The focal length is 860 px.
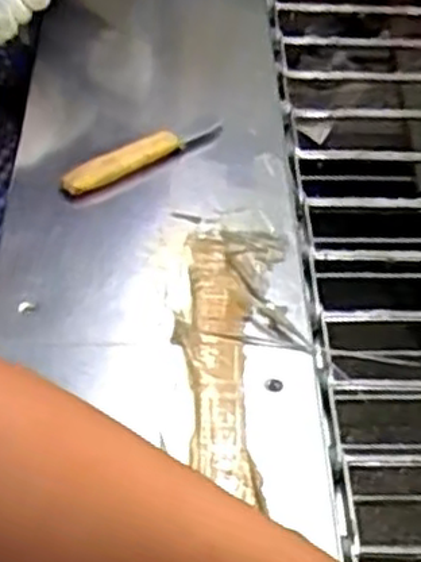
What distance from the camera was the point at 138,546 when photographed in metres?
0.425

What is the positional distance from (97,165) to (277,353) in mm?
233

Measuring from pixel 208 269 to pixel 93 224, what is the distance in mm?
109

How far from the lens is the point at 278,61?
3.127ft

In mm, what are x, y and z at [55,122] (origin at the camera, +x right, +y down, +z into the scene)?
(-154, -157, 883)

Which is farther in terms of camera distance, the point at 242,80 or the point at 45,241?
the point at 242,80

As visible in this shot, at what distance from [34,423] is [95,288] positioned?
247 millimetres

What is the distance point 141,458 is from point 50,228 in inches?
12.46

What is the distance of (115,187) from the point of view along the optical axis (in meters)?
0.735

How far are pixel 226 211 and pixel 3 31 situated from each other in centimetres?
27.1

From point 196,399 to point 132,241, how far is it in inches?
6.52

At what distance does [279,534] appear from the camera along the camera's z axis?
439 mm

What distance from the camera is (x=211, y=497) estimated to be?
1.429ft

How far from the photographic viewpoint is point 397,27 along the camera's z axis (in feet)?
3.451

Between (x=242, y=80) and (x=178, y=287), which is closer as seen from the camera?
(x=178, y=287)

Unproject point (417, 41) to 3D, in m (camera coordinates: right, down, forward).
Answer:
(0.239, -0.273, 1.029)

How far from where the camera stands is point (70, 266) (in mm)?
675

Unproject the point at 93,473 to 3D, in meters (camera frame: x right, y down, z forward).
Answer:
(-0.058, 0.096, 0.422)

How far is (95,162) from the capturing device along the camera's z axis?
728mm

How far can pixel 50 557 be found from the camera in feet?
1.369
